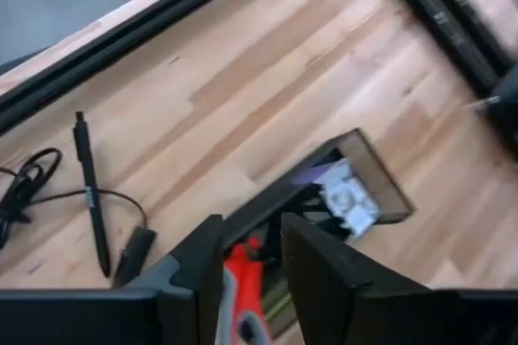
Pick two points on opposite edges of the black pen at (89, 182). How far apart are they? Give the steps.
Actual size ≈ 14.8 cm
Endpoints: (77, 112), (105, 275)
Apparent size = √((105 - 77)² + (275 - 112)²) = 165 px
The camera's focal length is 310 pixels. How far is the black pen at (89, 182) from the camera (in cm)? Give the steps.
Depth = focal length × actual size / apparent size = 310 × 14.8 / 165 = 27.8 cm
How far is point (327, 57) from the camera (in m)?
0.373
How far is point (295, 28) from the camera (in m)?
0.367
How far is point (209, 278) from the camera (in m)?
0.069
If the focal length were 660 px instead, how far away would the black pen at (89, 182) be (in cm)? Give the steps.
Depth = focal length × actual size / apparent size = 660 × 14.8 / 165 = 59.2 cm
